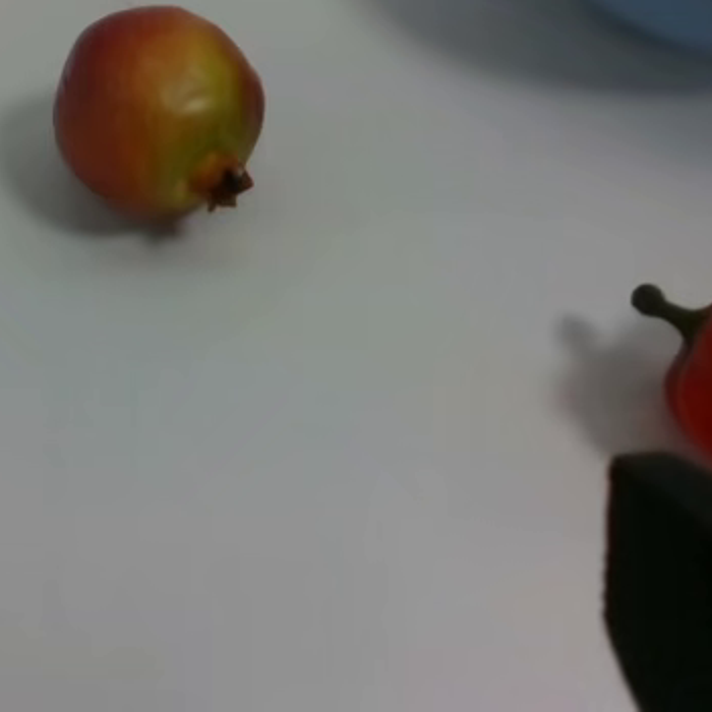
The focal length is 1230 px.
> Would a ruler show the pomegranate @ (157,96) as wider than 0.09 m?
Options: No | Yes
No
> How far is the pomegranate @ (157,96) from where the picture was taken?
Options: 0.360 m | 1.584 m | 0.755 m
0.360 m
